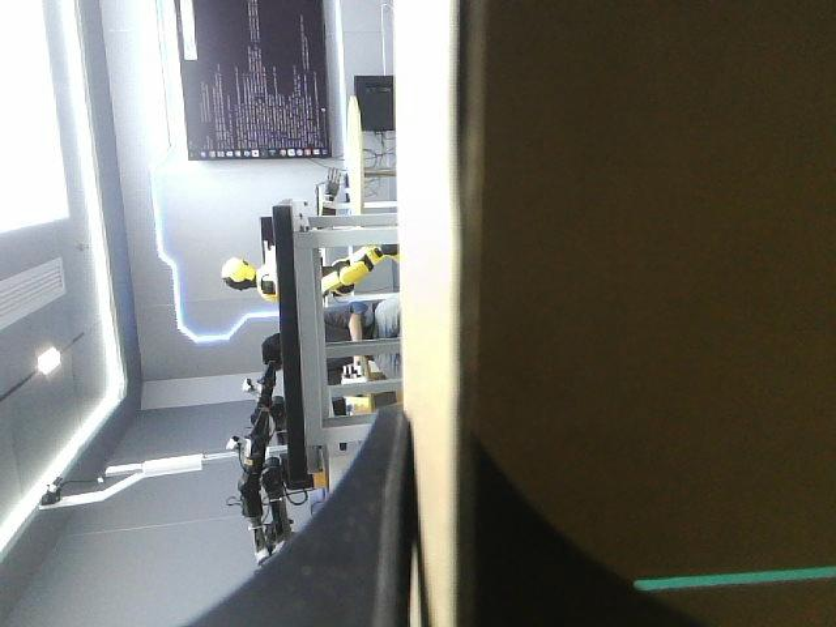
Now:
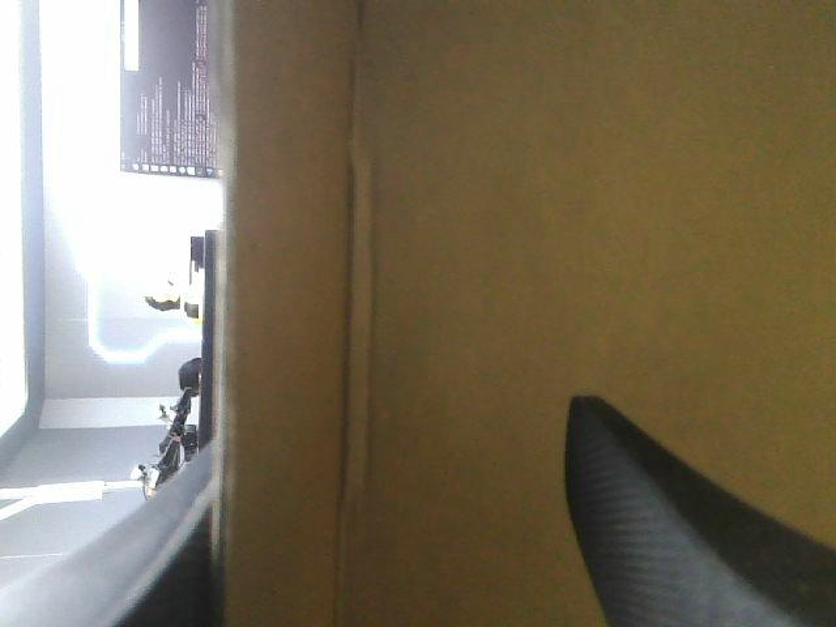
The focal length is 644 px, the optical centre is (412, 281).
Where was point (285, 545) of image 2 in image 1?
moved
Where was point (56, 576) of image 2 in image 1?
on the gripper
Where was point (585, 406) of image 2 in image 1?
on the gripper
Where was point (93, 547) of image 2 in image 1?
on the gripper
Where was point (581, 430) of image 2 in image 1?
on the gripper
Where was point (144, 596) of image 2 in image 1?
on the gripper
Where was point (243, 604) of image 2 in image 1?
on the gripper
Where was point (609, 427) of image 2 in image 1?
on the gripper
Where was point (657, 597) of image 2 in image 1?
on the gripper
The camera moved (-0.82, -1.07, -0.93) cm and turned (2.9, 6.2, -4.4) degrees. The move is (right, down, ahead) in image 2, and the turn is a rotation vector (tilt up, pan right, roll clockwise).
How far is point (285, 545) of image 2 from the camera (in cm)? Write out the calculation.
In image 1: it moved, so can't triangulate
Estimated depth ~ 8.9 cm
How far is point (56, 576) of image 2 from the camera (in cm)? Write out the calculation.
In image 1: it moves with the camera, so can't triangulate
Estimated depth ~ 7.0 cm
